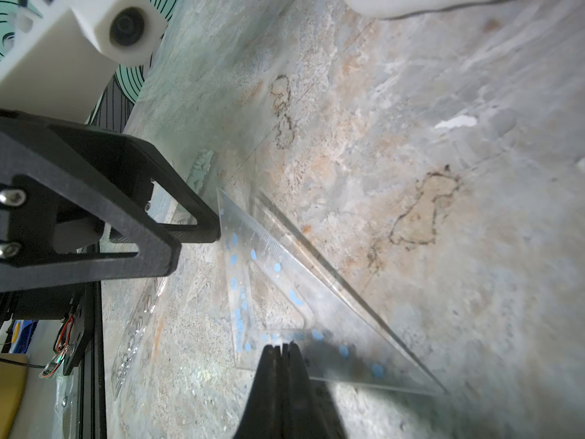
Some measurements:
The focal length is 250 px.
[request] Which one's further back, the spot at x=434, y=184 or the long straight ruler @ x=135, y=335?
[reply] long straight ruler @ x=135, y=335
[request] i need the depth for the spot at x=144, y=287
Give it in cm. Round it.
[reply] 21
[request] I want to know how far the spot at x=429, y=76 is from the camera. Give it in cm. Round it.
[reply] 9
[request] Compare the depth of the spot at x=116, y=395 and the spot at x=58, y=154; which is closer to the camera?
[reply] spot at x=58, y=154
[request] From the camera's point of view, which is nearer: the spot at x=428, y=149 or the spot at x=176, y=379?
[reply] spot at x=428, y=149
